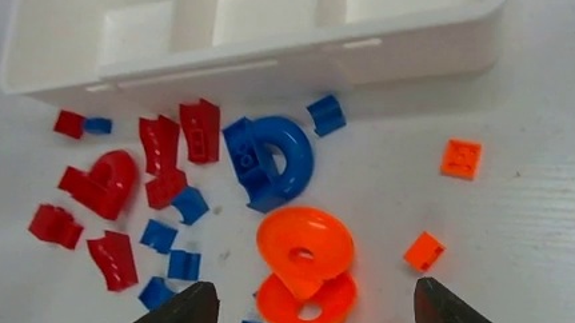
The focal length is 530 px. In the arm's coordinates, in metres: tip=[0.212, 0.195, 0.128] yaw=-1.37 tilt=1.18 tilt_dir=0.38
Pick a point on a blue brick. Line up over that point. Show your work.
Blue brick: at (327, 111)
Spot straight below the gripper: (415, 319)
Gap right in the image ≈ -0.038 m
Gap up in the image ≈ 0.109 m
Image right, in the arm's axes = (cos(yaw), sin(yaw)) = (cos(-1.37), sin(-1.37)) = (0.199, -0.980)
Image up, in the arm's axes = (-sin(yaw), cos(yaw)) = (0.980, 0.199)
Move = gap right × image right + gap up × image up = -0.038 × (0.199, -0.980) + 0.109 × (0.980, 0.199) = (0.099, 0.059) m
New position = tip + move = (0.212, 0.195) + (0.099, 0.059) = (0.311, 0.254) m
Distance to move = √(0.099² + 0.059²) = 0.115 m
Already lined up (within 0.02 m)? 0.115 ≥ 0.02, so no
